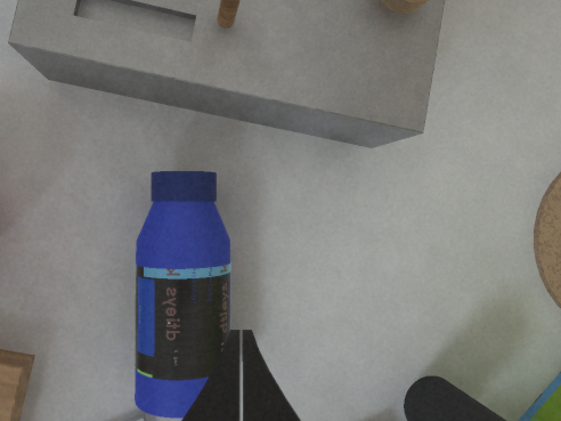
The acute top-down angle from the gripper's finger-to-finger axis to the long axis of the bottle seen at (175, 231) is 90°.
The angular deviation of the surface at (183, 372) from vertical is 89°.
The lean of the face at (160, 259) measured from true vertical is 63°.
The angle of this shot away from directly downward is 12°.
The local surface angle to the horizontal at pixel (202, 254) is 21°.
